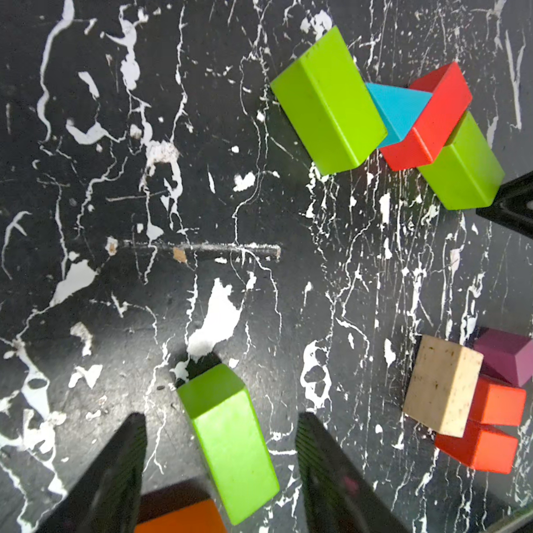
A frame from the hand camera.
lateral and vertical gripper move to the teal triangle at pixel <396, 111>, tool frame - right: 9.7 centimetres; up: 8.3 centimetres
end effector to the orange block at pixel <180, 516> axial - 2.1 centimetres
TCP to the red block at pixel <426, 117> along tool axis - 13.0 centimetres
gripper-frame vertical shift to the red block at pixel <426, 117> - up: 8.0 centimetres
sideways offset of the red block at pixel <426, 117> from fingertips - right: 12.0 centimetres
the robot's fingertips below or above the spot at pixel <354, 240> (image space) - below
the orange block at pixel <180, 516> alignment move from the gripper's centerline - left: 2.2 centimetres; down: 9.4 centimetres
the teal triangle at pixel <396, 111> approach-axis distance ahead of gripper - 12.1 centimetres
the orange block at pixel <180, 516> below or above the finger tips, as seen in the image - below
